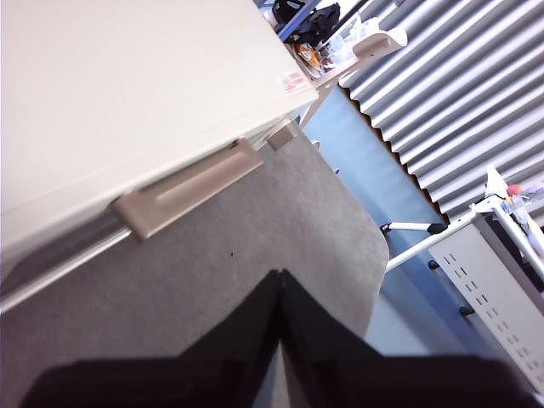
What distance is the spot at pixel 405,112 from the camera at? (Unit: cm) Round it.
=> Maybe 306 centimeters.
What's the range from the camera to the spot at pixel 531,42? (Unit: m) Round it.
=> I'd estimate 2.48 meters.
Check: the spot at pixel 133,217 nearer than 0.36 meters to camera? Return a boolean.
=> true
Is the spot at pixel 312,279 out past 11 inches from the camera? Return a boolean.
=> true
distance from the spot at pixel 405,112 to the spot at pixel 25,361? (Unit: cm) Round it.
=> 313 centimeters
